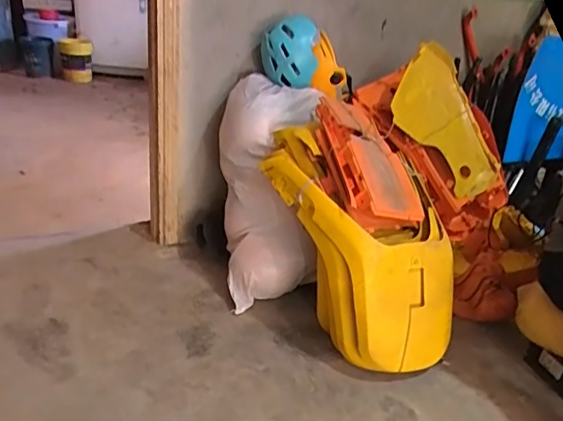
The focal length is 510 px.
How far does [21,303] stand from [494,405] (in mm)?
1482

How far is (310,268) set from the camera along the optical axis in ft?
5.693

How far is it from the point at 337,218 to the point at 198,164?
1062 millimetres

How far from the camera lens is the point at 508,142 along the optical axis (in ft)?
7.150

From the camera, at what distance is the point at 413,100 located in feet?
5.959

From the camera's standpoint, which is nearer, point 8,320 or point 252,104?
point 8,320

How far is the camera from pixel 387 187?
4.666ft

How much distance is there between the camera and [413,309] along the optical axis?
4.535 ft

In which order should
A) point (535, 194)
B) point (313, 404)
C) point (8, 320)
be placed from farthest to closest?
point (535, 194) > point (8, 320) > point (313, 404)

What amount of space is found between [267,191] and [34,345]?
82.3 cm

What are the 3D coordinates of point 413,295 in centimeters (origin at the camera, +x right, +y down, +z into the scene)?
(36.0, 23.2, 138.4)

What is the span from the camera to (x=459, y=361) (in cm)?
149.4

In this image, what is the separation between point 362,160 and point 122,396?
891 millimetres

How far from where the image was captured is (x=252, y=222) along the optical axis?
171.1 centimetres

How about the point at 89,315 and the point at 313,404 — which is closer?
the point at 313,404

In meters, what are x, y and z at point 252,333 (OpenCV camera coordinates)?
(-0.088, 0.380, 1.553)

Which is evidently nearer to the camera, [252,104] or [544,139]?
[252,104]

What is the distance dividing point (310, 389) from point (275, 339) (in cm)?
23.3

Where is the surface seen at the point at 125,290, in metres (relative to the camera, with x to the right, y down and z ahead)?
(-0.533, 0.273, 1.717)

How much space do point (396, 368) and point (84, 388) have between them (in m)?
0.814

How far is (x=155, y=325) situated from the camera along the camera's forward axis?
1.604 m

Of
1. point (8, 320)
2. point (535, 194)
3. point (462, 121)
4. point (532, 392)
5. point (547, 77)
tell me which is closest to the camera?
point (532, 392)

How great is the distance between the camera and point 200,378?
132.2 cm
